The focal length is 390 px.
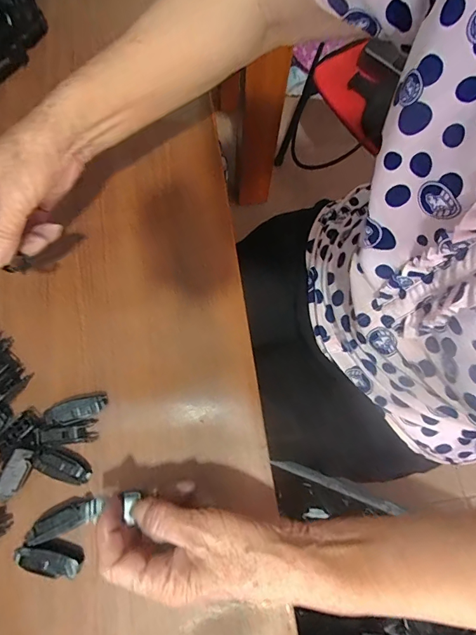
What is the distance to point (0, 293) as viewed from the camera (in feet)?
1.216

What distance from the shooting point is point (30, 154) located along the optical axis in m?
0.273

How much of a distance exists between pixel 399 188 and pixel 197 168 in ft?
0.736

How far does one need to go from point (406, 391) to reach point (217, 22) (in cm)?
37.2

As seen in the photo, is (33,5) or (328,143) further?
(328,143)

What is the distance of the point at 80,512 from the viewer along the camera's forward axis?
0.305m

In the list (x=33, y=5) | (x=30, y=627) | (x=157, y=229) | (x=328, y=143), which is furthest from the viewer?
(x=328, y=143)

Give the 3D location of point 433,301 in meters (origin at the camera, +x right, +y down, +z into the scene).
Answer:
(0.157, -0.013, 0.318)

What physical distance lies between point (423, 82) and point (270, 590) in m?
0.320

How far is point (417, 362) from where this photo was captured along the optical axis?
355mm

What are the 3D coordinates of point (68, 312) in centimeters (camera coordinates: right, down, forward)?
(-16.1, -0.5, 37.5)

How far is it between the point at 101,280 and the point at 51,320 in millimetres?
60

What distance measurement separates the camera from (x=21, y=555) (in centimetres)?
29.3

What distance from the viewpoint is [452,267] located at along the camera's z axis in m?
0.285

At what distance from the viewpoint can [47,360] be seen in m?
0.359

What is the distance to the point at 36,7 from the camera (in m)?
0.480

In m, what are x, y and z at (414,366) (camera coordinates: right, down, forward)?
(0.159, 0.044, 0.356)

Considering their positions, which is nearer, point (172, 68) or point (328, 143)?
point (172, 68)

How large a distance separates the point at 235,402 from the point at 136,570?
14.9 centimetres

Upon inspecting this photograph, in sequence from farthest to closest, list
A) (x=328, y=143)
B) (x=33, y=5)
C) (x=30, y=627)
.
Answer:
(x=328, y=143), (x=33, y=5), (x=30, y=627)

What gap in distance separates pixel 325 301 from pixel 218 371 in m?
0.169

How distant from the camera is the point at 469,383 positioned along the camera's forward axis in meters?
0.305

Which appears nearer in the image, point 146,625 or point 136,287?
point 146,625
